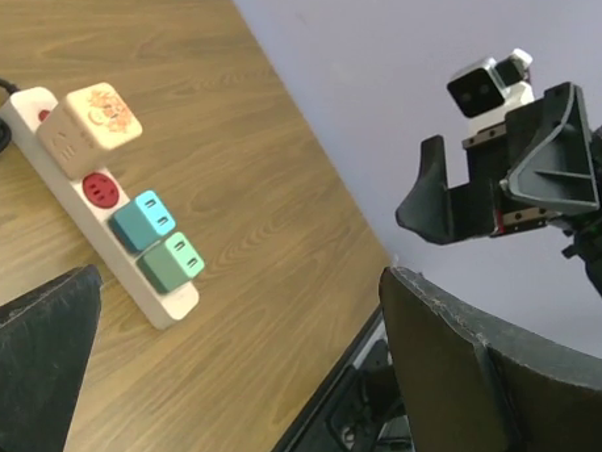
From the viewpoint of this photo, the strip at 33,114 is 0.431 metres away.
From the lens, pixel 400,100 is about 0.844 metres away.
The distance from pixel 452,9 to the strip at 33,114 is 0.613 metres.
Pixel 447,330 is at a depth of 0.103 metres.
